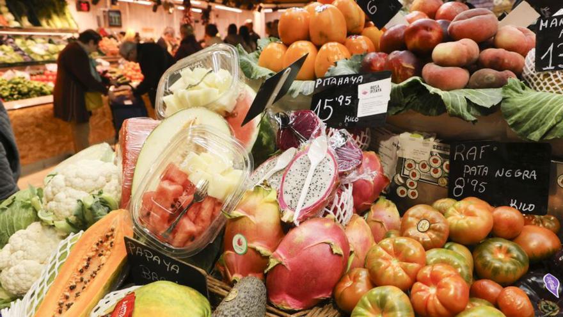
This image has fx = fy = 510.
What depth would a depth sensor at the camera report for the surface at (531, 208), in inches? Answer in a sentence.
In camera coordinates, the surface at (531, 208) has a depth of 28.1 in.
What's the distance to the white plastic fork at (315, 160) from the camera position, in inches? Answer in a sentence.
Measured from the camera, the white plastic fork at (315, 160) is 27.0 in away.
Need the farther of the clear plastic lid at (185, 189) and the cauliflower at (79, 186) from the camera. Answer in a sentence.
Of the clear plastic lid at (185, 189) and the cauliflower at (79, 186), the more distant from the viewpoint is the cauliflower.
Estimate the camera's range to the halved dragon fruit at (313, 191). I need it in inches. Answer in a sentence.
The halved dragon fruit at (313, 191) sits 26.2 in from the camera.
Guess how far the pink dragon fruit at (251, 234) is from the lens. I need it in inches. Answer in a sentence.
The depth of the pink dragon fruit at (251, 234) is 24.8 in.
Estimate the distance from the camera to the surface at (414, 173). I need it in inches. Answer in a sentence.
The image puts the surface at (414, 173) at a depth of 31.9 in.
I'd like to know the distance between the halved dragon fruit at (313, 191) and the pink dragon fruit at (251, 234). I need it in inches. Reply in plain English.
Straight-line distance, the halved dragon fruit at (313, 191) to the pink dragon fruit at (251, 234): 3.9 in.
